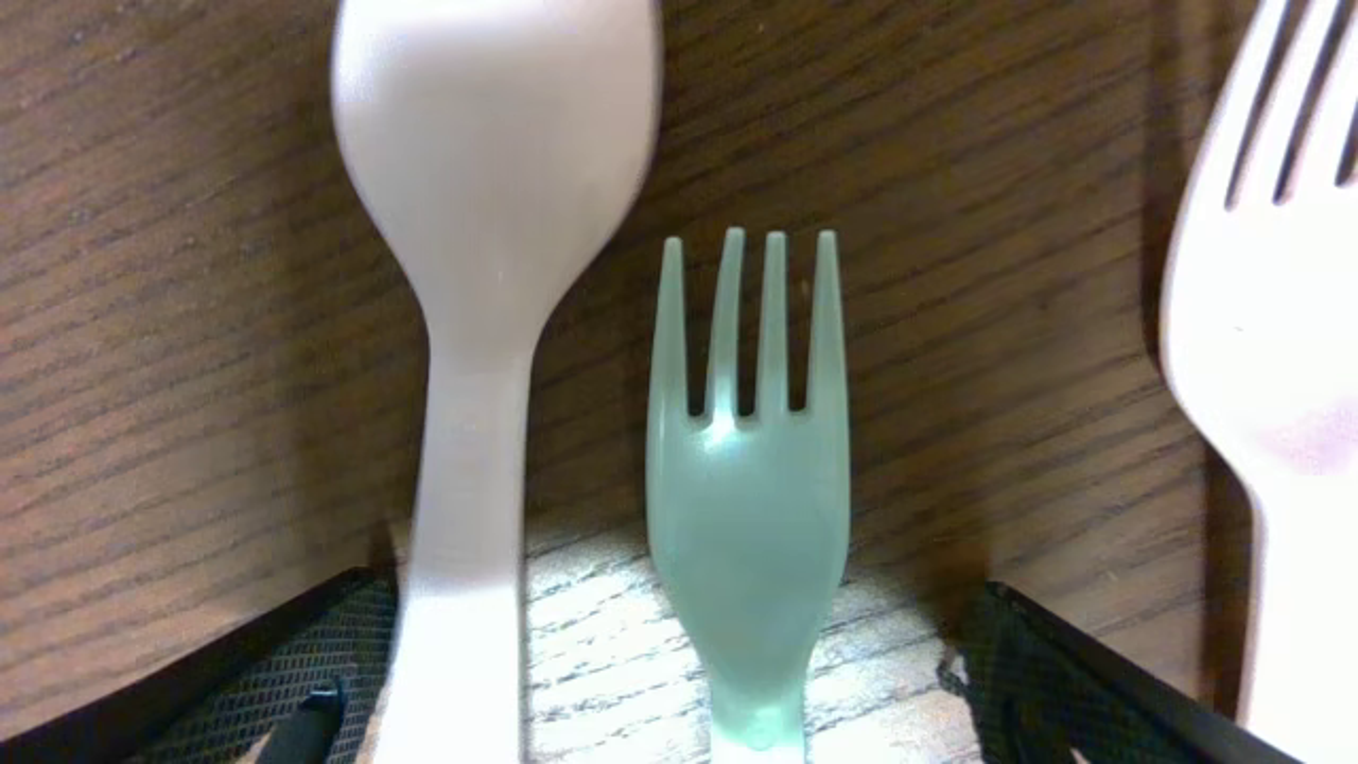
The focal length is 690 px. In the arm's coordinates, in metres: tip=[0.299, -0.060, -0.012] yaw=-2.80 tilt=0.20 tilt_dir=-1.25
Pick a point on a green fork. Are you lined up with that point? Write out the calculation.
Green fork: pixel (743, 489)
Where the gripper would land: (671, 622)
Gap right in the picture ≈ 0.009 m
Gap up in the picture ≈ 0.022 m
Picture right, in the arm's axes = (cos(yaw), sin(yaw)) = (cos(-2.80), sin(-2.80)) = (-0.942, -0.335)
Picture up, in the arm's axes = (-sin(yaw), cos(yaw)) = (0.335, -0.942)
Move = gap right * picture right + gap up * picture up = 0.009 * (-0.942, -0.335) + 0.022 * (0.335, -0.942) = (-0.001, -0.024) m
Goal = tip + move = (0.299, -0.060) + (-0.001, -0.024) = (0.298, -0.084) m
Length of the move = sqrt((-0.001)^2 + (-0.024)^2) = 0.024 m
Lined up (within 0.02 m)? 0.024 >= 0.02, so no
